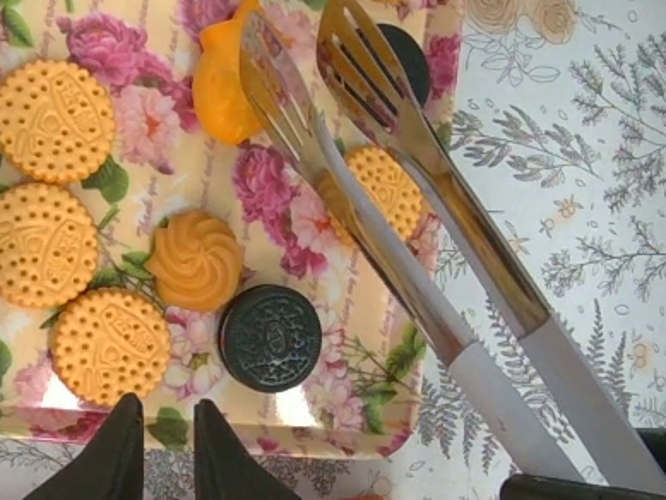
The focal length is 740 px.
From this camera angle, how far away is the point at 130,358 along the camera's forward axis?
0.928 feet

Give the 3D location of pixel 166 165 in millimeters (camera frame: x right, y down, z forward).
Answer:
(-70, -36, 306)

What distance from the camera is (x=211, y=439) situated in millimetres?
114

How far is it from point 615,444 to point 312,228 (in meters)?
0.166

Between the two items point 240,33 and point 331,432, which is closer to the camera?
point 240,33

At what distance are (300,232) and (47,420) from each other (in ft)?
0.453

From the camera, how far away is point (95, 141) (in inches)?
10.99

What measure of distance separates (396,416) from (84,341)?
152mm

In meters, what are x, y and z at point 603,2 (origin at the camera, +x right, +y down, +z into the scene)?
(0.140, -0.131, 0.442)

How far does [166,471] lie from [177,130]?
5.72 inches

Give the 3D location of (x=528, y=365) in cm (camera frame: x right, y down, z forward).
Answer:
(9.8, 6.1, 40.5)

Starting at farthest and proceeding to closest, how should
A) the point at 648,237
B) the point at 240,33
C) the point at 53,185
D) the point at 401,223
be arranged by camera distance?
the point at 648,237, the point at 401,223, the point at 240,33, the point at 53,185

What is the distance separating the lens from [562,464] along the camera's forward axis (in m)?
0.211

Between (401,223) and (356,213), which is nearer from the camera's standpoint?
(356,213)

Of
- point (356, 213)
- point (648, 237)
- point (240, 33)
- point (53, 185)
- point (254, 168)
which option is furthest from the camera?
point (648, 237)

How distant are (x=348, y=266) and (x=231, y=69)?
105 mm

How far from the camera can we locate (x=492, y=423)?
0.722 feet

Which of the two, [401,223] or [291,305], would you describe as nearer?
[291,305]

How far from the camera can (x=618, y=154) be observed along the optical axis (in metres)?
0.443

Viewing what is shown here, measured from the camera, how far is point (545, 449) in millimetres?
212

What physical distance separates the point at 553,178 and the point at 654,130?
7.8 cm

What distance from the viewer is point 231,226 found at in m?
0.319

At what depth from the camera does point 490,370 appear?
221 mm
